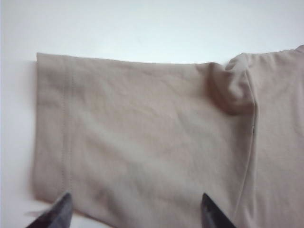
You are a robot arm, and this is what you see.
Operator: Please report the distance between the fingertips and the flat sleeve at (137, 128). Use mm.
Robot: Estimated at 112 millimeters.
